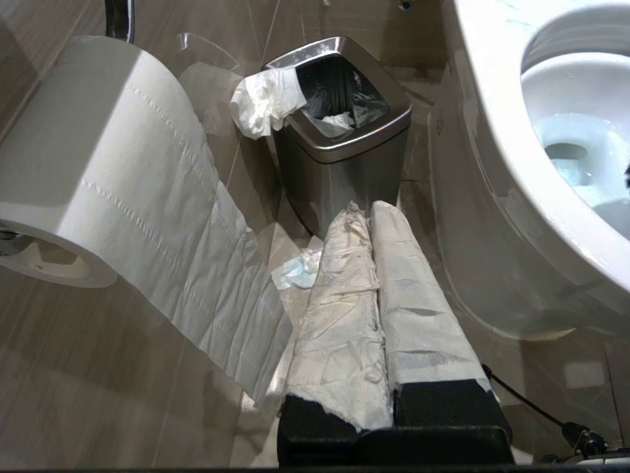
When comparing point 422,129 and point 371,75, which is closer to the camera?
point 371,75

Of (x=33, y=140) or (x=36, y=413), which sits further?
(x=36, y=413)

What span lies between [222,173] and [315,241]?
32.7 cm

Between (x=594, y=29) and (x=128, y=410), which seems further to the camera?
(x=594, y=29)

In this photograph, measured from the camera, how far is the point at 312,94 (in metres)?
0.75

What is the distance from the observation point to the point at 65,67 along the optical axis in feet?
0.66

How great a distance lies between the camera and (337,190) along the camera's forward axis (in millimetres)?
697

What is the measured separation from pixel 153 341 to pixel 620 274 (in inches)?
16.98

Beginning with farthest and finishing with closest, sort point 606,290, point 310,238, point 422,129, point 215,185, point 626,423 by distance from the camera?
point 422,129
point 310,238
point 626,423
point 606,290
point 215,185

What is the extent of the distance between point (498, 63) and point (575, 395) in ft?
1.78

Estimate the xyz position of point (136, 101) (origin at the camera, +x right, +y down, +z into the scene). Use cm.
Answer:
(-8.2, -6.3, 20.0)

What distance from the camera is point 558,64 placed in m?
0.56

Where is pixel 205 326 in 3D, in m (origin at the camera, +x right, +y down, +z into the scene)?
(-0.075, 0.062, 0.295)

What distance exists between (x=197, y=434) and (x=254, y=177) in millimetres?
414

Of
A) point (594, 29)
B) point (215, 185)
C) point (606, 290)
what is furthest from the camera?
point (594, 29)

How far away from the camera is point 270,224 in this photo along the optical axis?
0.89 metres

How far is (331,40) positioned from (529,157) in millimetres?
440

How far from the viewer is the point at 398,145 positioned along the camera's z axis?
672 mm

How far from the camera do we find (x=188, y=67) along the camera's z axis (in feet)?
1.50

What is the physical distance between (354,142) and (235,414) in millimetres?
477

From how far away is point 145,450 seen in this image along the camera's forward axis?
43.6cm

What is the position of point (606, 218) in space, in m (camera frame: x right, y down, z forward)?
(0.397, -0.025, 0.565)

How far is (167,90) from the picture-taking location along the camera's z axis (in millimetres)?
216
